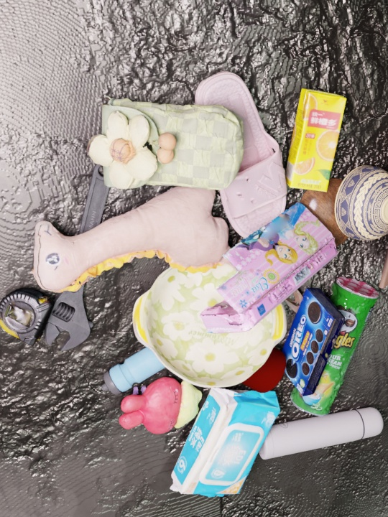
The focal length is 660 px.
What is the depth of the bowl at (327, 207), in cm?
99.1
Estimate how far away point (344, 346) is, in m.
1.019
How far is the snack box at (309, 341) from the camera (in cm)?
101.4
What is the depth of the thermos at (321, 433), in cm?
112.9
